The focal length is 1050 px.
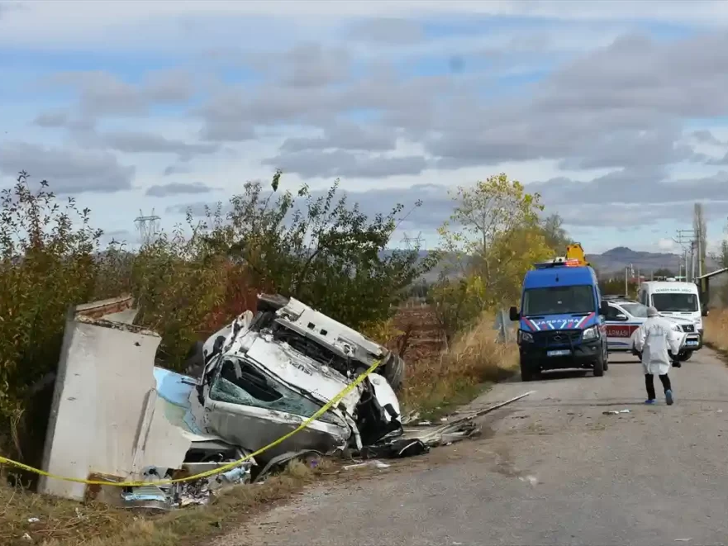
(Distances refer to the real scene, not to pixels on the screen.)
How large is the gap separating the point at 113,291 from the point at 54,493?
13.7 ft

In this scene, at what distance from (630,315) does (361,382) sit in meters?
19.2

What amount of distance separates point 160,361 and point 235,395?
321 cm

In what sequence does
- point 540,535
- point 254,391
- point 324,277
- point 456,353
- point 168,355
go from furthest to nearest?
point 456,353 > point 324,277 > point 168,355 > point 254,391 > point 540,535

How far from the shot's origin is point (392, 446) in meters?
13.4

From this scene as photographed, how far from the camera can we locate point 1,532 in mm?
8702

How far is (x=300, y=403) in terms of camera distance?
42.6 ft

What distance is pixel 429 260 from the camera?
21.6 metres

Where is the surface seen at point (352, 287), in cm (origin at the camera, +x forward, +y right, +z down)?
(2081, -23, 30)

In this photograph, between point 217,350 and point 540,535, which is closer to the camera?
point 540,535

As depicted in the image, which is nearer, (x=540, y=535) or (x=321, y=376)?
(x=540, y=535)

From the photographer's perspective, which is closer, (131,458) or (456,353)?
(131,458)

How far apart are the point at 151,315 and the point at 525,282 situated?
43.8 feet

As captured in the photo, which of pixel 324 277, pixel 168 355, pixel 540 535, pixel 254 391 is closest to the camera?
pixel 540 535

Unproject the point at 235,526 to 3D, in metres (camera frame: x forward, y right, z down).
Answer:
(9.19, -1.12, 2.23)

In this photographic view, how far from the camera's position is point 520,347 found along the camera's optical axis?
997 inches

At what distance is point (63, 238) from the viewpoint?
503 inches

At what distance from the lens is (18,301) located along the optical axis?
1158cm

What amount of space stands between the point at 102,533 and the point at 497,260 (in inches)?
1590

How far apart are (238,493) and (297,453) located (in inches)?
77.6

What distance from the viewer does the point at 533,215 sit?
48413 mm

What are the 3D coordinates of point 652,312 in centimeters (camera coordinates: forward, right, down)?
(1858, 508, 70)

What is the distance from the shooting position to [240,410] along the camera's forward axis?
1266 cm
